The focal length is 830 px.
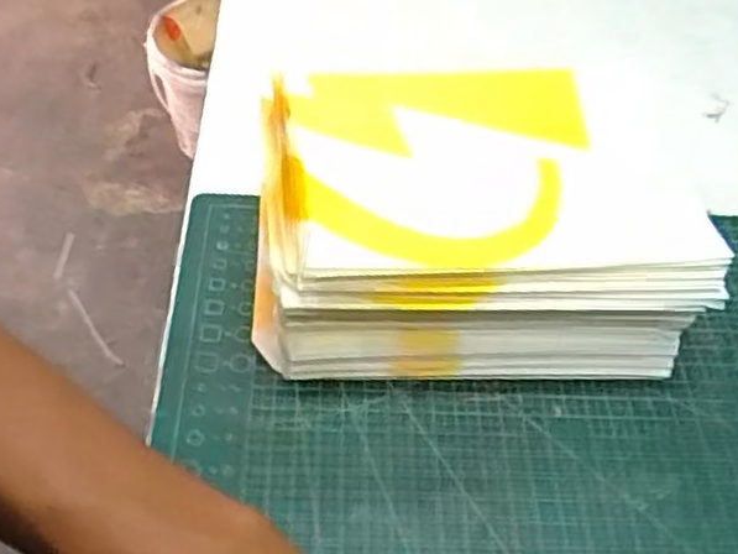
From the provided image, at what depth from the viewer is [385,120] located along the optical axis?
0.370m

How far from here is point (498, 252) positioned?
1.086ft

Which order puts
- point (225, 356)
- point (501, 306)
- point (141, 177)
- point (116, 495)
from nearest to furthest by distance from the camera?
point (116, 495), point (501, 306), point (225, 356), point (141, 177)

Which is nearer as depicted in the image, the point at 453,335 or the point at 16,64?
the point at 453,335

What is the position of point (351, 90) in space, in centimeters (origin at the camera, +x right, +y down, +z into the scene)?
(-0.8, -8.7, 38.5)

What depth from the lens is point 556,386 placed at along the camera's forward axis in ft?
1.258

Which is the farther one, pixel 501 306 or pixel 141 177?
pixel 141 177

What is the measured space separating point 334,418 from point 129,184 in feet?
3.840

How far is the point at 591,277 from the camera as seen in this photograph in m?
0.335

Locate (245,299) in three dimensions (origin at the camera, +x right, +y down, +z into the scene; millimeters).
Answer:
(-61, 11, 405)

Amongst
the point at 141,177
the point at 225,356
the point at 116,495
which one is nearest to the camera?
the point at 116,495

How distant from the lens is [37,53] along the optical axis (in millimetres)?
1664

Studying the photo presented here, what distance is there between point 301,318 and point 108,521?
117 millimetres

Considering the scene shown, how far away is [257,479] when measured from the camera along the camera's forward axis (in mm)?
346

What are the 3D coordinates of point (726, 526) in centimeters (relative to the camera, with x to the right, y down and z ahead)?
(15.0, 10.4, 34.6)

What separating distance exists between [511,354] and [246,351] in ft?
0.398

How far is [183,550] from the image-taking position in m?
0.269

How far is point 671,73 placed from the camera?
1.739 feet

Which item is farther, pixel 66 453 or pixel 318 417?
pixel 318 417

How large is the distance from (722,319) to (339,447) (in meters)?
0.202

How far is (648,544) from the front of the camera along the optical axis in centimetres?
33.8
